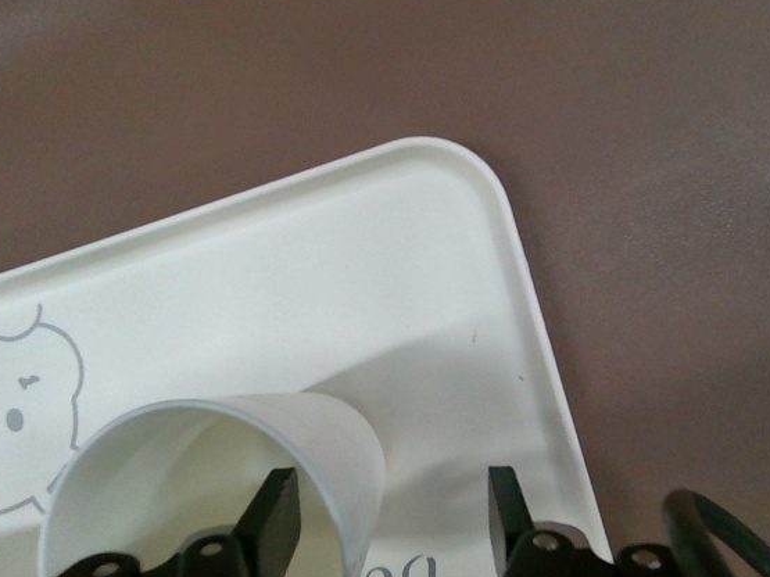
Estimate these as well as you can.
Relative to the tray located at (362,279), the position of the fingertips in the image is lower.
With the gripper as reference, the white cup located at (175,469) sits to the left.
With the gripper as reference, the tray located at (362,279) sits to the left.
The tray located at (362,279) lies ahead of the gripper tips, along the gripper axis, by 2 in.
